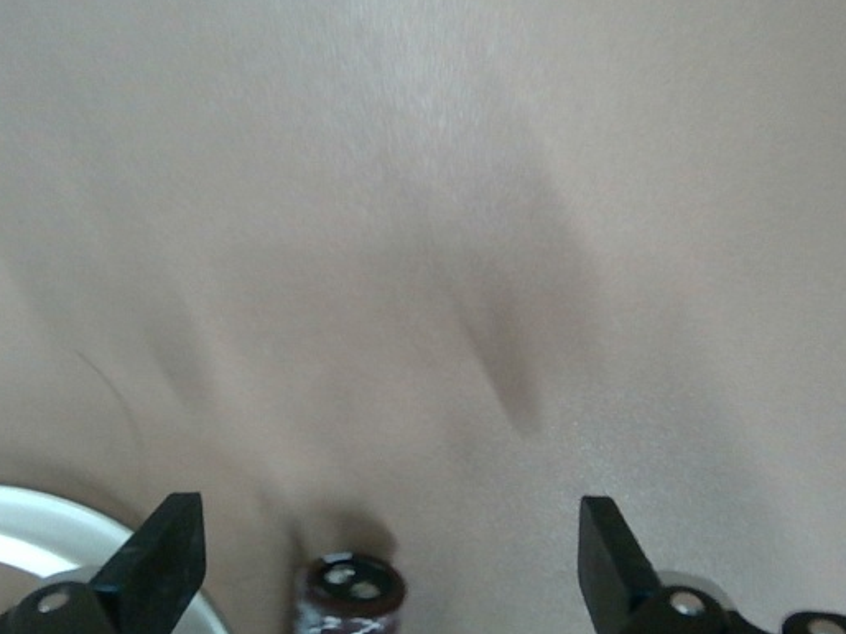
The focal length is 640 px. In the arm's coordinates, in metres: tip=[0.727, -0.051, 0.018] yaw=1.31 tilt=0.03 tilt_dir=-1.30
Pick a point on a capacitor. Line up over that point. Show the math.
Capacitor: at (348, 593)
Spot straight below the gripper: (398, 492)
Error right in the picture ≈ -0.012 m
Error up in the picture ≈ -0.021 m
Picture right, in the arm's axes = (cos(yaw), sin(yaw)) = (cos(1.31), sin(1.31)) = (0.258, 0.966)
Picture up, in the arm's axes = (-sin(yaw), cos(yaw)) = (-0.966, 0.258)
Move = error right × picture right + error up × picture up = -0.012 × (0.258, 0.966) + (-0.021) × (-0.966, 0.258) = (0.017, -0.017) m
Target = tip + move = (0.727, -0.051) + (0.017, -0.017) = (0.744, -0.068) m
Length of the move = √(0.017² + (-0.017)²) = 0.024 m
Lined up already (within 0.02 m)? 0.024 ≥ 0.02, so no
